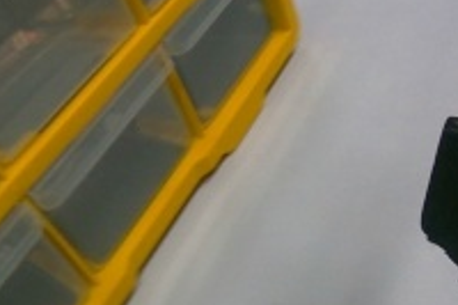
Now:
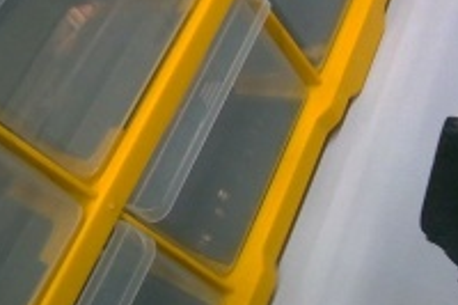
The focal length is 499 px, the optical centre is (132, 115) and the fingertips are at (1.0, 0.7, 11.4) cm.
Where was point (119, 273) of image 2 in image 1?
[9, 243]
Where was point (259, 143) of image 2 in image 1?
[145, 172]
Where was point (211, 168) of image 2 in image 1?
[101, 182]
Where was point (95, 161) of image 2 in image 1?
[11, 153]
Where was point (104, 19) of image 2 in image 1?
[44, 46]
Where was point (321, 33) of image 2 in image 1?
[212, 98]
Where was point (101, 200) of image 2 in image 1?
[9, 183]
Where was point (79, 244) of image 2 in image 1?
out of view
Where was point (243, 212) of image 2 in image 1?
[120, 224]
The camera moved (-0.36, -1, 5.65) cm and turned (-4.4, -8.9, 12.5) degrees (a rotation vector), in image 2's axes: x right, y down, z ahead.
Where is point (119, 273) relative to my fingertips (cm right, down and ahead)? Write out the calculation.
Same point in image 1: (9, 243)
Lens distortion: small
With the camera's turn undone = (9, 243) rotated by (4.4, 8.9, -12.5) degrees = (115, 215)
Shift in y = 215 − 273 = -58 px
Pixels from centre = 215 − 115 = 100 px
Depth = (focal length × move down − pixels from centre × move ahead) / shift = (499 × (-1) − 100 × 5.65) / (-58) = (-499 − 565) / (-58) = -1064 / (-58) = 18.3 cm
Right of the camera = (x − centre x) × depth / focal length = (119 − 132) × 18.3 / 499 = -0.5 cm
Down from the camera = (y − centre y) × depth / focal length = (273 − 115) × 18.3 / 499 = 5.8 cm
From the fingertips = (right, down, depth) − fingertips = (-0.5, 5.8, 18.3) − (1.0, 0.7, 11.4) = (-1.5, 5.1, 6.9) cm
Would closing now pinch that exact spot? no
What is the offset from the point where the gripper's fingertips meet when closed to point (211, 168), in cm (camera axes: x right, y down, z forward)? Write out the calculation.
Same point in image 1: (101, 182)
Lens distortion: small
With the camera's turn undone = (101, 182) rotated by (4.4, 8.9, -12.5) degrees = (189, 140)
Shift in y = 140 − 168 = -28 px
Pixels from centre = 140 − 115 = 25 px
Depth = (focal length × move down − pixels from centre × move ahead) / shift = (499 × (-1) − 25 × 5.65) / (-28) = (-499 − 141.25) / (-28) = -640.25 / (-28) = 22.9 cm
Right of the camera = (x − centre x) × depth / focal length = (211 − 132) × 22.9 / 499 = 3.6 cm
Down from the camera = (y − centre y) × depth / focal length = (168 − 115) × 22.9 / 499 = 2.4 cm
From the fingertips = (right, down, depth) − fingertips = (3.6, 2.4, 22.9) − (1.0, 0.7, 11.4) = (2.6, 1.7, 11.5) cm
Would closing now pinch that exact spot? no
